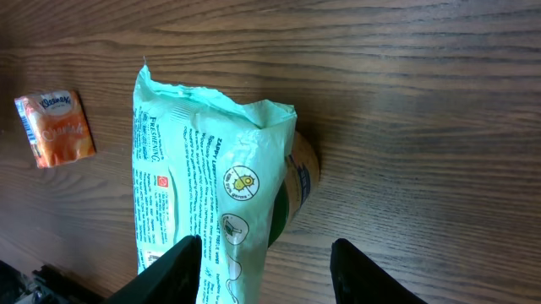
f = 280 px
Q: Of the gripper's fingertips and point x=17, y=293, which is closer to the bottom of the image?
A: point x=17, y=293
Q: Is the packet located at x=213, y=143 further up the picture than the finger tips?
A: yes
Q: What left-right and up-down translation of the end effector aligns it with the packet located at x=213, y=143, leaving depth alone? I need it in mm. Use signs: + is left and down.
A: 19, -33
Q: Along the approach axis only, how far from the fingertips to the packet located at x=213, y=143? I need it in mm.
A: 18
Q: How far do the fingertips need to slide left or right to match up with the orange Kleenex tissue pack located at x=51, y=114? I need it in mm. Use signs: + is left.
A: 227
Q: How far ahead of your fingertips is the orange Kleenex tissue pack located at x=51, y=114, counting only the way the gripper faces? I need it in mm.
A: 200
